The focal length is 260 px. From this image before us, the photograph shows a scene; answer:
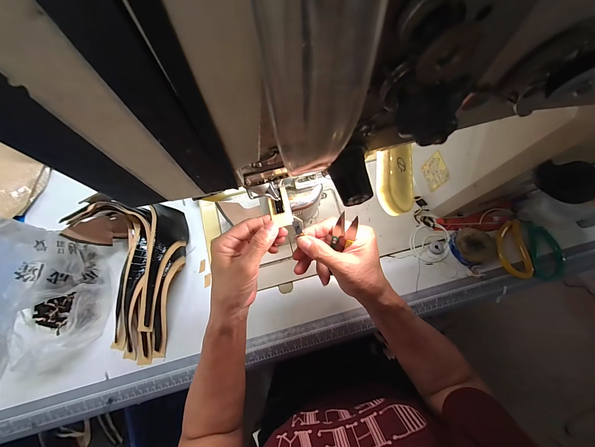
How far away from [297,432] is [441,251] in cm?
33.9

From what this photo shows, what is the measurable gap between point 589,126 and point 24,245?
63.5 centimetres

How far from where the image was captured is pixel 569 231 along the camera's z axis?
44.4cm

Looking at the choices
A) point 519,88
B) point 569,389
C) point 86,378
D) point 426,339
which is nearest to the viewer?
point 519,88

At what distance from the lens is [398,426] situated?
0.26 meters

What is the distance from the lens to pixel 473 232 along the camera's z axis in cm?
42.4

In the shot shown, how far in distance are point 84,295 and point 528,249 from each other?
0.71 metres

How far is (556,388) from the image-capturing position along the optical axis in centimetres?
111.5

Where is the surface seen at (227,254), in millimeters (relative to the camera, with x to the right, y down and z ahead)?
(-72, 32, 262)

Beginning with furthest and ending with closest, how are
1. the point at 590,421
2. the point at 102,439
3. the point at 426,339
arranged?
the point at 590,421, the point at 102,439, the point at 426,339

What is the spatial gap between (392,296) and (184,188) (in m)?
0.23

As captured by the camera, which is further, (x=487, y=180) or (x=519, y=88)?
(x=487, y=180)

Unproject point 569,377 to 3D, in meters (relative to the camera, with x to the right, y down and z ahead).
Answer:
(1.162, 0.656, 1.091)

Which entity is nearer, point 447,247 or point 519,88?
point 519,88

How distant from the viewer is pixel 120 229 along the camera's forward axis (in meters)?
0.47

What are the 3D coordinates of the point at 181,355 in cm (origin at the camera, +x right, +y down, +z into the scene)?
(-18.4, 20.9, 40.5)

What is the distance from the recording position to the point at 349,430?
0.28 m

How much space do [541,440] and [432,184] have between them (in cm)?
121.3

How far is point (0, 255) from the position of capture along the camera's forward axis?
0.33 metres

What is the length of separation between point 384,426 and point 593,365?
1403 millimetres

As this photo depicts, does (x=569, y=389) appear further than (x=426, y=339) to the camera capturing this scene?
Yes

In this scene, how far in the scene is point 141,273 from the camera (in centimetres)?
39.2

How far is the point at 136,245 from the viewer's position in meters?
0.41
